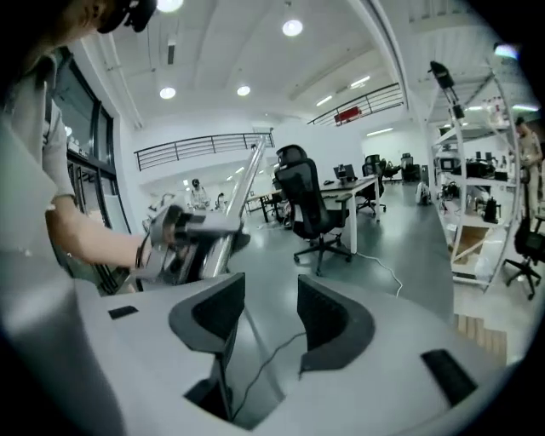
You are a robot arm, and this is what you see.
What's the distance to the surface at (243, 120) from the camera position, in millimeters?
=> The surface at (243, 120) sits about 5667 millimeters away.
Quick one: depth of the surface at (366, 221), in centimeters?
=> Somewhere near 196.8 centimeters.
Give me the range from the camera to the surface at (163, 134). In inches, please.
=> Somewhere near 152.0 inches.
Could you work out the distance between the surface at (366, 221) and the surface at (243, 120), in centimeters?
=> I get 679.7 centimeters.
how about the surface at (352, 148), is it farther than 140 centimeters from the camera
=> Yes.
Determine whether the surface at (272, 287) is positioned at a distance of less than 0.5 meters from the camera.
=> No.
